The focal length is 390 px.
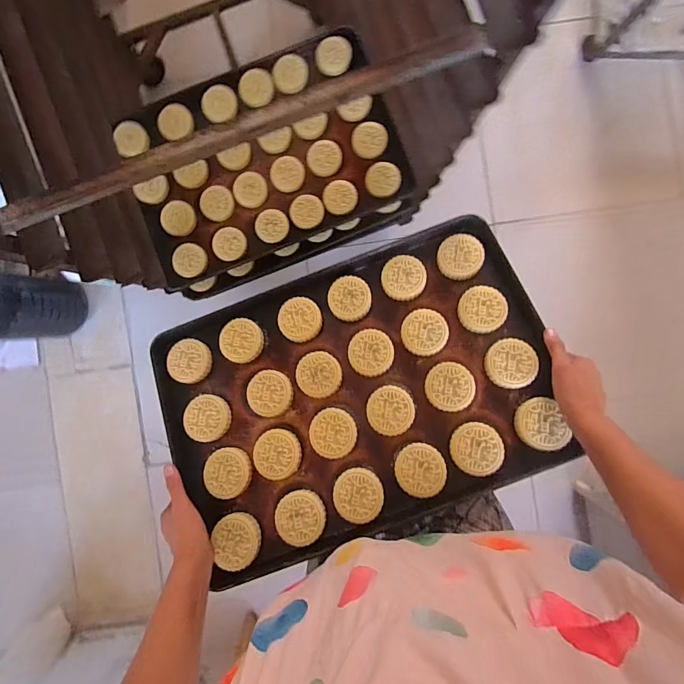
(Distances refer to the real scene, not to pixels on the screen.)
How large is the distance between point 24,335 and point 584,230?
170.5cm

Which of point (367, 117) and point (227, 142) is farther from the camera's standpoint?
point (367, 117)

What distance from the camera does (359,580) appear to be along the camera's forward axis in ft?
1.018

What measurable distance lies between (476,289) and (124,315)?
3.541 feet

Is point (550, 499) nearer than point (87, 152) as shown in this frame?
No

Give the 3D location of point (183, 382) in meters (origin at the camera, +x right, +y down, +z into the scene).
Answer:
(-0.258, 0.064, 0.638)

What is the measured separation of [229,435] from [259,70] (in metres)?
0.752

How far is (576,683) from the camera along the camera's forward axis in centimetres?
21.5

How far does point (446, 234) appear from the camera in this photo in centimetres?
64.5

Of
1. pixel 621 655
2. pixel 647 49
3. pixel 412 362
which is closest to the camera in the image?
pixel 621 655

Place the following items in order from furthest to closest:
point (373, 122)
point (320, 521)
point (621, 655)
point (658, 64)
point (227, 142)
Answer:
point (658, 64) > point (373, 122) > point (320, 521) > point (227, 142) > point (621, 655)

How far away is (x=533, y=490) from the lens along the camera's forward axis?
1283 millimetres

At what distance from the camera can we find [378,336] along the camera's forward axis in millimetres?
617

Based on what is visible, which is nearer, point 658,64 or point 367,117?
point 367,117

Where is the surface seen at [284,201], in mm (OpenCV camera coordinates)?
(-127, -314, 850)

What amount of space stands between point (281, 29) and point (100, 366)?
1.197m

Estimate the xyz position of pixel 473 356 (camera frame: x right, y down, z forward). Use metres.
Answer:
(0.203, 0.021, 0.612)

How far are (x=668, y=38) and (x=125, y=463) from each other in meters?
2.071

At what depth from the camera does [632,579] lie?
0.845 feet

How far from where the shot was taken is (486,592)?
287 millimetres

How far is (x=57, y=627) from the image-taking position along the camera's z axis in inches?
47.48

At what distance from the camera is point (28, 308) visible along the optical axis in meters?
0.988

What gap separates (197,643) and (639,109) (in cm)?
167.9
